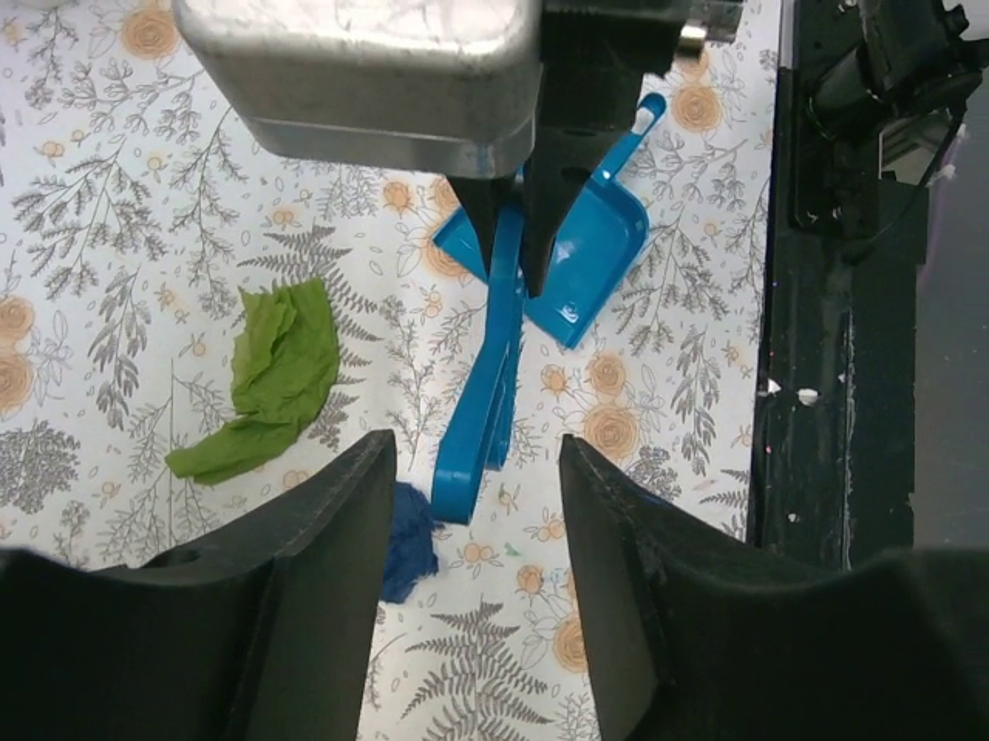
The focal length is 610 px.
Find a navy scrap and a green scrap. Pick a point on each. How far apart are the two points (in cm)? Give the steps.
Navy scrap: at (404, 542), depth ≈ 40.6 cm
Green scrap: at (271, 378), depth ≈ 40.1 cm
Difference across the image ≈ 14.0 cm
Depth difference = 40.6 - 40.1 = 0.5 cm
Distance = √(difference across the image² + depth difference²) = √(14.0² + 0.5²) = 14.0 cm
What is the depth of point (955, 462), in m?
0.459
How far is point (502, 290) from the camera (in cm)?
17.6
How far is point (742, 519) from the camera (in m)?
0.437
